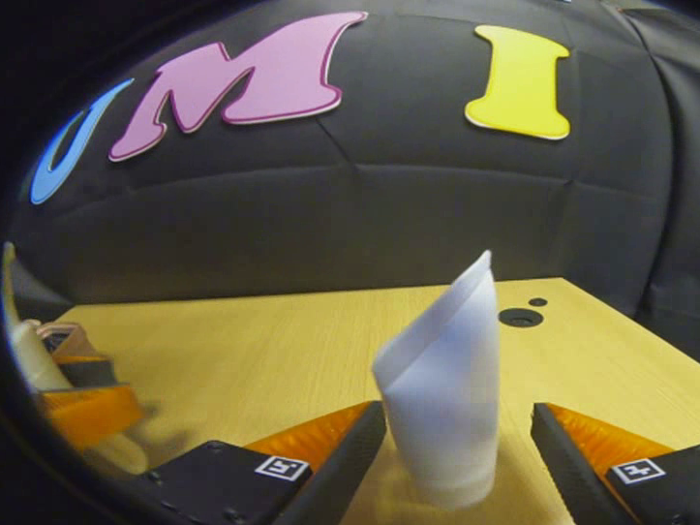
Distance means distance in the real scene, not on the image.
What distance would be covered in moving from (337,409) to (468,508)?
0.132 meters

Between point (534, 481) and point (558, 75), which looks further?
point (558, 75)

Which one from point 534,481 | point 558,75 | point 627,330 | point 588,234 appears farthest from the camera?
point 588,234

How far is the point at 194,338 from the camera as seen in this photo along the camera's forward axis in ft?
1.275

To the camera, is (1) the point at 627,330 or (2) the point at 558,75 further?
(2) the point at 558,75

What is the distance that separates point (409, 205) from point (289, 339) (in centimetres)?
23.8

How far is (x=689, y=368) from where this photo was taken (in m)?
0.140

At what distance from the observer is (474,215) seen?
392 millimetres

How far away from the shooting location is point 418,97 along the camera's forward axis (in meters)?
0.334

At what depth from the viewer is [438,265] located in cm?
42.8

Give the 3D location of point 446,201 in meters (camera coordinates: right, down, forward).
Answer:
(0.123, -0.093, 0.386)

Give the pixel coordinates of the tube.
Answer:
[445, 393]

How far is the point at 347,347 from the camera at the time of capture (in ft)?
1.026

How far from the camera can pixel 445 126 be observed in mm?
346

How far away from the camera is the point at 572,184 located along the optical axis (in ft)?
1.185

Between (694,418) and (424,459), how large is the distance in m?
0.229

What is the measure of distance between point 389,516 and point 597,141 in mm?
566

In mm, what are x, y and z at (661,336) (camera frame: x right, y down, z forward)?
(621, 162, 370)
